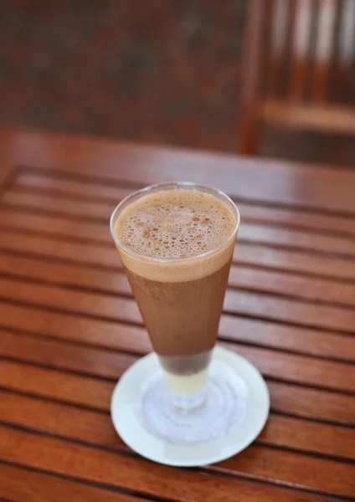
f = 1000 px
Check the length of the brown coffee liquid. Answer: 12.5 cm.
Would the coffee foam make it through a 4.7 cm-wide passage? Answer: Nope.
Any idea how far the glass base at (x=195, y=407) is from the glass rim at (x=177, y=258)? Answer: 15.4 cm.
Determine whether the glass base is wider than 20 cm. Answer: Nope.
